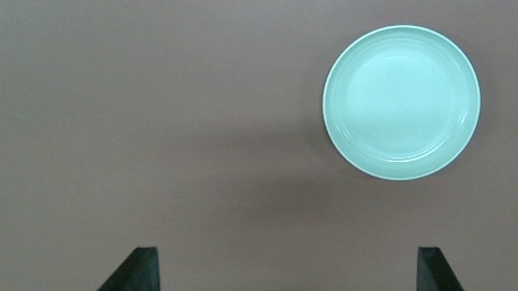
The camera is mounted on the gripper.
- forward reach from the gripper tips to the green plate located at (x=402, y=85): 408 mm
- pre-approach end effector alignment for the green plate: Right 120 mm, up 32 mm
